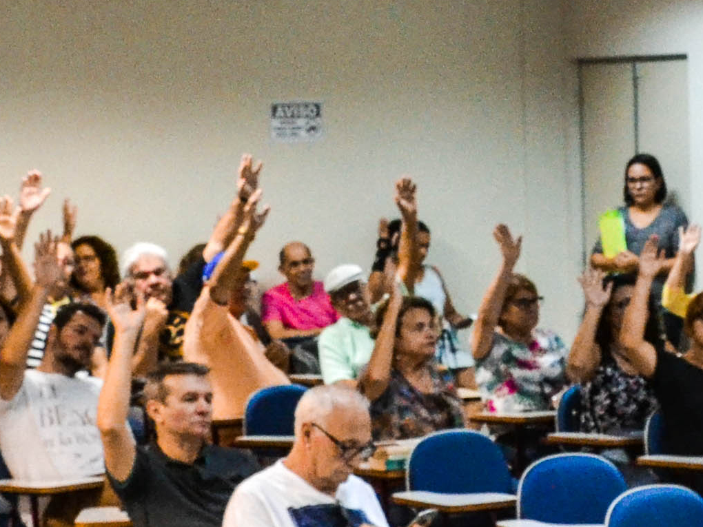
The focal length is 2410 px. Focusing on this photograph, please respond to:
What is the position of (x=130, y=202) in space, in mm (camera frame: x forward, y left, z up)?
(12360, 1124, 307)

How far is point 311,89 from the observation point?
12768 mm

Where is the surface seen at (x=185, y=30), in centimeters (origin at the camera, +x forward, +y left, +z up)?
(1248, 85, 119)

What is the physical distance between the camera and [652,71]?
12.4 m

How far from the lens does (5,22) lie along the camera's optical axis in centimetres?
1208

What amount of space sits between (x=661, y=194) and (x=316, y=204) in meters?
1.86

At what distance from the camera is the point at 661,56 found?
12265 mm

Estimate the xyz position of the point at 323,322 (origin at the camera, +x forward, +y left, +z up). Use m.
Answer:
(11.92, 0.14, -0.29)

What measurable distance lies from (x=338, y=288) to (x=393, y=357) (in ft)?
5.95

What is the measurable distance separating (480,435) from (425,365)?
0.74 m

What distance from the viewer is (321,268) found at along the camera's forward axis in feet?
41.9

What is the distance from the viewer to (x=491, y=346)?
9731 mm

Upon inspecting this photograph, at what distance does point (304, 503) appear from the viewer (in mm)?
5922

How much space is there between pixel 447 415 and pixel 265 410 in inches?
28.7

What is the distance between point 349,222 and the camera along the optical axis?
42.0 feet

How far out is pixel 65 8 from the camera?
12216mm

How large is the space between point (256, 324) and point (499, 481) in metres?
3.82
